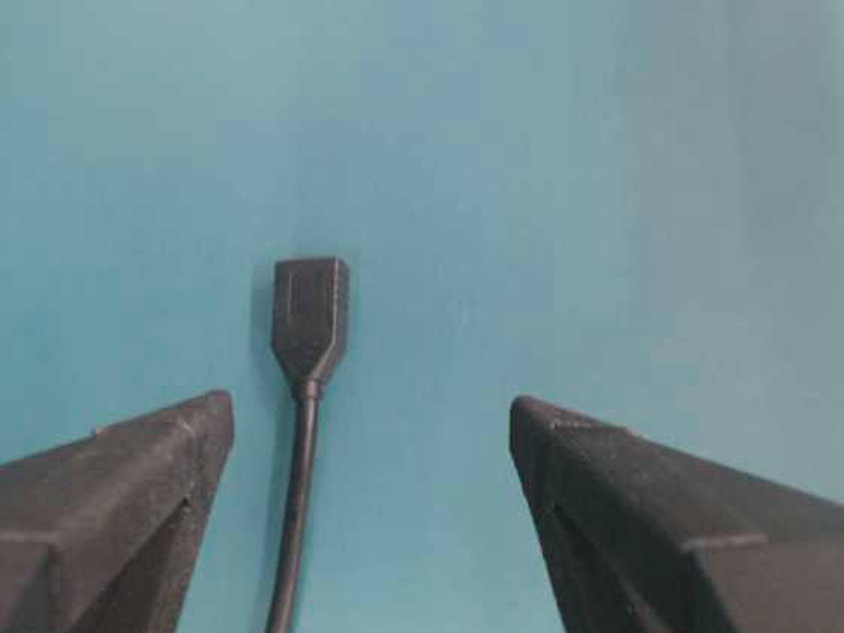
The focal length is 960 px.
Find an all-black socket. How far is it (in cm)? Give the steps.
Position in the image: (312, 315)
Endpoints: (294, 617), (312, 258)
Size in pixels = √((312 − 294)² + (617 − 258)²) = 359 px
Physical size ≈ 8.7 cm
Depth = focal length × physical size ÷ size in pixels = 960 × 8.7 ÷ 359 = 23.3 cm
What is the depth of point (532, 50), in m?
0.25
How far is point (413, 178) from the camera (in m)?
0.25
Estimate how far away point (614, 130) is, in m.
0.25
